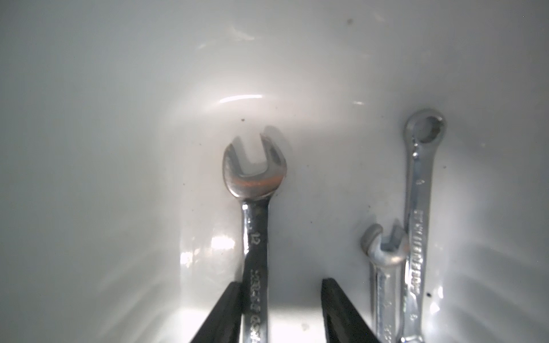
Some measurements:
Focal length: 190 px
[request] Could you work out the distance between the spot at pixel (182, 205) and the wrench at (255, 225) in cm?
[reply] 3.6 cm
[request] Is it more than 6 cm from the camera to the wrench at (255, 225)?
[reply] yes
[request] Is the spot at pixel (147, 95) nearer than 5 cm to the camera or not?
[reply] no
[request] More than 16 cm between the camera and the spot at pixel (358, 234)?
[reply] no
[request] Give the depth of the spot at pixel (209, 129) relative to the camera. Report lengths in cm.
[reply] 8.3 cm
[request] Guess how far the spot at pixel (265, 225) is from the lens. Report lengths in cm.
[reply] 8.7 cm
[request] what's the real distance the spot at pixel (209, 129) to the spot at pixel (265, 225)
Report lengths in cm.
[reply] 4.7 cm
